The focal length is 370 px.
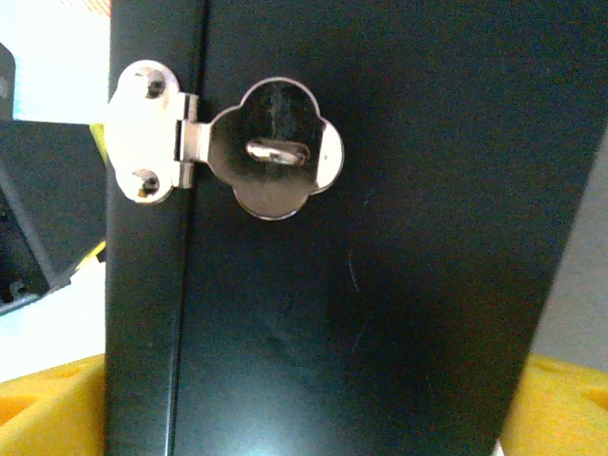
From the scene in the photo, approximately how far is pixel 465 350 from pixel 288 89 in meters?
0.058

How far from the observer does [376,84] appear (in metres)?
0.062

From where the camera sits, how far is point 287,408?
3.02 inches

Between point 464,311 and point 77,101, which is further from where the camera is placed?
point 77,101

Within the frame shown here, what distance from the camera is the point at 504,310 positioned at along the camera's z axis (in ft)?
0.226

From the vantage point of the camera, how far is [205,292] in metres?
0.073

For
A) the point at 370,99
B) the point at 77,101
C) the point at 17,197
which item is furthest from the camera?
the point at 77,101

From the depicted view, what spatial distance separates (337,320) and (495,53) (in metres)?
0.053

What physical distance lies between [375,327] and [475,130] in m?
0.039

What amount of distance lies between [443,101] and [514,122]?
12 millimetres

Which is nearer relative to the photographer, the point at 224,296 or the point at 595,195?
the point at 224,296

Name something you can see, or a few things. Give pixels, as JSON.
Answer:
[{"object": "bare staple", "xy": [277, 150]}]

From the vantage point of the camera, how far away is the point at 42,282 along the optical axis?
0.130 metres

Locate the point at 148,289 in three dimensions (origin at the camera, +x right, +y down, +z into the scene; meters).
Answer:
(-0.030, 0.012, 0.073)

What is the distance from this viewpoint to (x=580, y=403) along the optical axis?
6.4cm

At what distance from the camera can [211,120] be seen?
6.6 cm

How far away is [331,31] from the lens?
0.201ft

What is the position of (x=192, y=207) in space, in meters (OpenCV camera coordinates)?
(-0.020, -0.004, 0.069)
